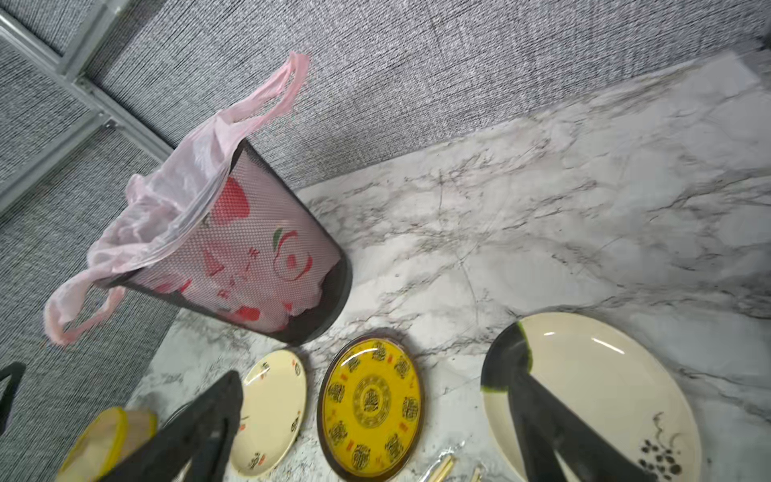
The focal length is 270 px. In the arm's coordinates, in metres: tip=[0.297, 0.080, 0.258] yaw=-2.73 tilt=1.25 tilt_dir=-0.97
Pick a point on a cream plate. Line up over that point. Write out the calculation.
Cream plate: at (274, 382)
Spot straight below the gripper: (499, 455)
Offset right in the picture ≈ -0.324 m
Offset up in the picture ≈ 0.099 m
Picture right, in the arm's axes = (cos(yaw), sin(yaw)) = (cos(-2.73), sin(-2.73)) = (-0.916, -0.400)
Picture up, in the arm's axes = (-sin(yaw), cos(yaw)) = (0.400, -0.916)
Move = offset right * picture right + offset up * picture up = -0.324 * (-0.916, -0.400) + 0.099 * (0.400, -0.916) = (0.336, 0.039) m
Target = tip + move = (0.297, 0.080) + (0.336, 0.039) = (0.633, 0.119) m
Length of the move = sqrt(0.336^2 + 0.039^2) = 0.338 m
Lined up already (within 0.02 m)? 0.338 >= 0.02, so no
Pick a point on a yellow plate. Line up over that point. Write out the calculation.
Yellow plate: at (370, 397)
Spot straight below the gripper: (499, 455)
Offset right in the picture ≈ -0.145 m
Offset up in the picture ≈ 0.061 m
Picture right, in the arm's axes = (cos(yaw), sin(yaw)) = (cos(-2.73), sin(-2.73)) = (-0.916, -0.400)
Picture up, in the arm's axes = (-sin(yaw), cos(yaw)) = (0.400, -0.916)
Move = offset right * picture right + offset up * picture up = -0.145 * (-0.916, -0.400) + 0.061 * (0.400, -0.916) = (0.157, 0.002) m
Target = tip + move = (0.297, 0.080) + (0.157, 0.002) = (0.454, 0.082) m
Length of the move = sqrt(0.157^2 + 0.002^2) = 0.157 m
Lined up already (within 0.02 m)? 0.157 >= 0.02, so no
